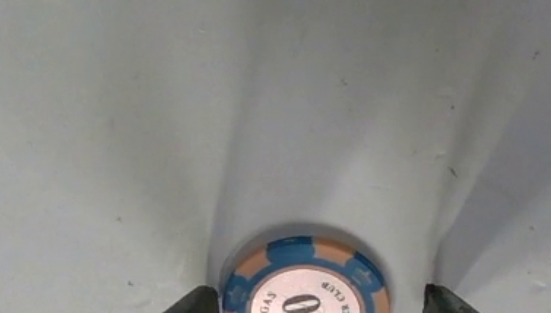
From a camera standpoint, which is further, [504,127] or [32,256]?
[32,256]

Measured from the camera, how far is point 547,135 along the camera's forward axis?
0.127m

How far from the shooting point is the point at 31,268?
5.97 inches

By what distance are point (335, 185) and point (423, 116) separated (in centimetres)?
2.4

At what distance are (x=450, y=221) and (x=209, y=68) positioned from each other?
2.41 inches

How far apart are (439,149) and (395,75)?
19 millimetres

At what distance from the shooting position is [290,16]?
12.3cm

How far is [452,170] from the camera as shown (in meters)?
0.132

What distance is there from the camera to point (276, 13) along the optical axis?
0.123 meters

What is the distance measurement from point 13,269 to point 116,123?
0.157 ft

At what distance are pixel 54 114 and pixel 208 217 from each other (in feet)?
0.125

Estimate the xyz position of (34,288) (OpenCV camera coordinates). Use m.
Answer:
(-0.058, 0.032, 0.154)

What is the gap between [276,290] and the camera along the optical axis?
14.5cm

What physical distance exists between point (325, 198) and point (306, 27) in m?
0.037

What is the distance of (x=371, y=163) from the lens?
0.133m

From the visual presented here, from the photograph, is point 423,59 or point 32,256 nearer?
point 423,59

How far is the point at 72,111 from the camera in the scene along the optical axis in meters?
0.135

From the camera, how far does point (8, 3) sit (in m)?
0.127

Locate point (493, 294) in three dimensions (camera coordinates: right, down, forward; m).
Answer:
(0.052, 0.033, 0.143)

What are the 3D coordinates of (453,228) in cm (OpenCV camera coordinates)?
(4.0, 1.6, 13.7)
